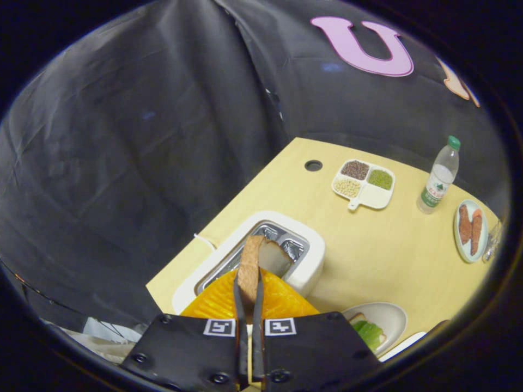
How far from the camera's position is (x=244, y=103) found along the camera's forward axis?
2.026ft

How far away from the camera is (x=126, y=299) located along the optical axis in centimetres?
61.7

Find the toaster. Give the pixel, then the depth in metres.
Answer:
(312, 255), 0.174 metres

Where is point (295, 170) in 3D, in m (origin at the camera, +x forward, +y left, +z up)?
(0.544, -0.106, 0.089)

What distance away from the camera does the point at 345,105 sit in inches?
19.08

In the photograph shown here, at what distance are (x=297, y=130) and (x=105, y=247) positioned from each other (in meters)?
1.019

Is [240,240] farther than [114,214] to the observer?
No

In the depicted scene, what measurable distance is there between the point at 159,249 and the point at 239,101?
32.07 inches

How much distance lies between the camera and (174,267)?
1.320 ft

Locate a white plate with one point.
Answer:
(390, 316)

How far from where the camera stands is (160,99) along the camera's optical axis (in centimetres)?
45.5

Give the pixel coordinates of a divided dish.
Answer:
(364, 183)

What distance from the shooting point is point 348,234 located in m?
0.346

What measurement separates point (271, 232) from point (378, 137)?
56.3 cm

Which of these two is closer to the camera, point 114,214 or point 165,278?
point 165,278

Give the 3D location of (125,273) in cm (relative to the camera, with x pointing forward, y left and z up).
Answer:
(60.5, 66.2, -43.2)

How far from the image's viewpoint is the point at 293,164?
1.891 ft

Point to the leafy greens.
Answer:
[368,333]

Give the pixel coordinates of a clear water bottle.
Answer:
[438, 176]

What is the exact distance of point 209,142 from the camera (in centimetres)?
64.7

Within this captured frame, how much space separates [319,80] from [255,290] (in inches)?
26.06

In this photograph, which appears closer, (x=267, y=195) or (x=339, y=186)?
(x=339, y=186)

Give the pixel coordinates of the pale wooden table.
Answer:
[377,255]
